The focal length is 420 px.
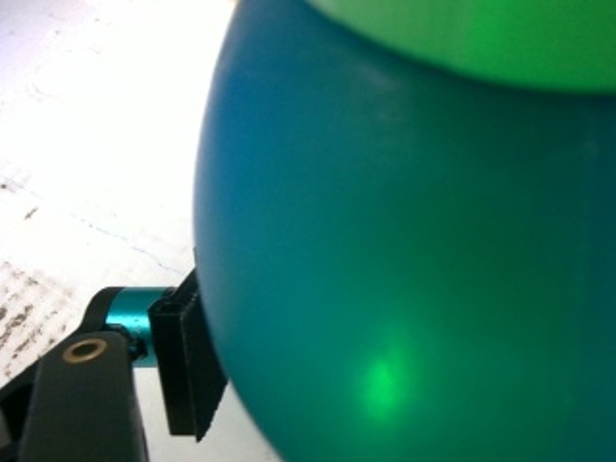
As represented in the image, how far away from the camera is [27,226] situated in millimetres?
241

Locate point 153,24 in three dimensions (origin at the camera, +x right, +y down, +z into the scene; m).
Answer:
(-0.119, -0.160, 0.332)

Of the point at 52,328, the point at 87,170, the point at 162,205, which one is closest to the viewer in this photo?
the point at 52,328

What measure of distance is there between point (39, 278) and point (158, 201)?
0.227 feet

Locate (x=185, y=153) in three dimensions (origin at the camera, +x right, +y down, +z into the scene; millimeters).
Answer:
(-72, -46, 256)

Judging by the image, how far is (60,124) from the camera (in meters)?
0.283

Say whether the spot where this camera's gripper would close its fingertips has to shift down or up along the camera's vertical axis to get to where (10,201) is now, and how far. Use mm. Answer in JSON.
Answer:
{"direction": "up", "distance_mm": 23}

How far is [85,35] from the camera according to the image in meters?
0.334

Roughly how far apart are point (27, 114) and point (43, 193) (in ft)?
0.248

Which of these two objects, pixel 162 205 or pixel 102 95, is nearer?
pixel 162 205

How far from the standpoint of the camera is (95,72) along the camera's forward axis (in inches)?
12.11

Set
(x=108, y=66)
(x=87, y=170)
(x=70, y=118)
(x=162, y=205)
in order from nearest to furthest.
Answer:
1. (x=162, y=205)
2. (x=87, y=170)
3. (x=70, y=118)
4. (x=108, y=66)

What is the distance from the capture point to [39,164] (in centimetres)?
26.6

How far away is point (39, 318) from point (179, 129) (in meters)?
0.129

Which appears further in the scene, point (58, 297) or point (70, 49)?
point (70, 49)

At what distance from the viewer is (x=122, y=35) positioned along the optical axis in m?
0.329

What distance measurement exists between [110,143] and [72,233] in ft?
0.213

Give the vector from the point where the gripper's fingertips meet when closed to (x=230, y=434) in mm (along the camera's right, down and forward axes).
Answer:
(-49, 77, 62)

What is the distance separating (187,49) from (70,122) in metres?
0.095

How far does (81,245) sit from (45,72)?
0.163 m

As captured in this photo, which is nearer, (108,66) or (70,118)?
(70,118)

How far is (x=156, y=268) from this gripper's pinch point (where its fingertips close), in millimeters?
141

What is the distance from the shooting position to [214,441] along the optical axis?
17.3 cm

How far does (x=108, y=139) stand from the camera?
270mm

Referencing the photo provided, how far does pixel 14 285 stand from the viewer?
0.728ft

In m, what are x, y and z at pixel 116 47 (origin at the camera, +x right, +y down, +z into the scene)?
(-0.142, -0.137, 0.321)
